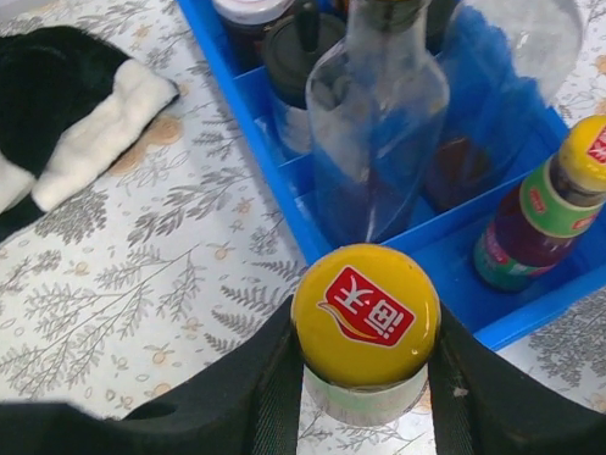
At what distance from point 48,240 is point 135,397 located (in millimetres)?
145

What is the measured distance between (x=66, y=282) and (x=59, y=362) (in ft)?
0.198

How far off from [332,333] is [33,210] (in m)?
0.391

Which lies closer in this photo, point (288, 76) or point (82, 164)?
point (288, 76)

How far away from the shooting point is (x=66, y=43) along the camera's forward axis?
0.483m

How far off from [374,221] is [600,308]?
0.665 feet

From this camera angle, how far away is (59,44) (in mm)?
479

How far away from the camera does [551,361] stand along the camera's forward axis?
361 mm

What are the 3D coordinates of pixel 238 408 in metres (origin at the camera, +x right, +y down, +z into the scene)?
(-0.009, 0.025, 0.075)

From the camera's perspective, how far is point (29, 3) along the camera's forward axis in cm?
53.0

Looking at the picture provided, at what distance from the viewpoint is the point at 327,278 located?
114 millimetres

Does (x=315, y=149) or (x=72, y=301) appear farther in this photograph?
(x=72, y=301)

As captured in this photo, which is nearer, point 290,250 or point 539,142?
point 539,142

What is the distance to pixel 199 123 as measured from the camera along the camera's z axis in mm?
463

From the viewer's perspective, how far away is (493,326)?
0.972 feet

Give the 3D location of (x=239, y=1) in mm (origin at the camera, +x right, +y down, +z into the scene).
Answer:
(-42, -156, 374)

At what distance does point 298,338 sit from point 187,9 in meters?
0.347

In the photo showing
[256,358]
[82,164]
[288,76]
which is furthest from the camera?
[82,164]

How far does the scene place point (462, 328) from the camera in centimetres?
11.4

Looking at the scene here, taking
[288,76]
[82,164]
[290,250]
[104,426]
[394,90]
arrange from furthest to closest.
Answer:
[82,164] > [290,250] > [288,76] > [394,90] > [104,426]

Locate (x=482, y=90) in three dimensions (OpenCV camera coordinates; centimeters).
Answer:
(9.1, -6.9, 25.7)

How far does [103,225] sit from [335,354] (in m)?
0.369

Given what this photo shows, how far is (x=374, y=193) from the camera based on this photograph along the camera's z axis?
274 millimetres
